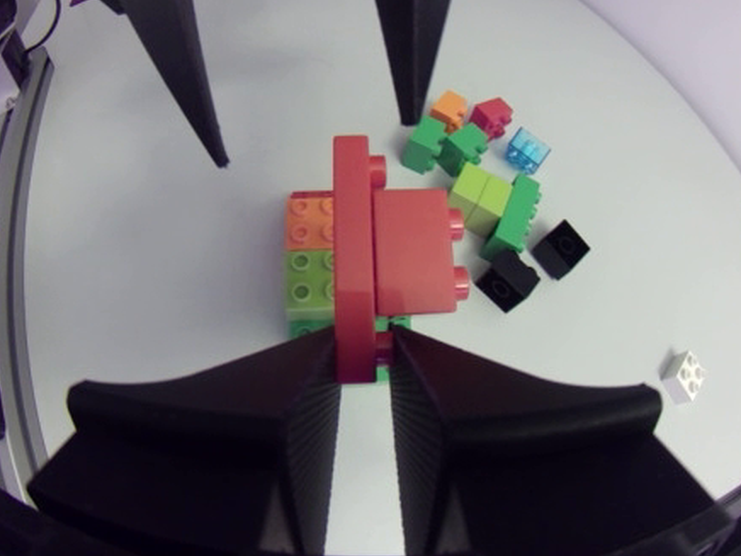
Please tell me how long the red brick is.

1.5 inches

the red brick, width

0.9 inches

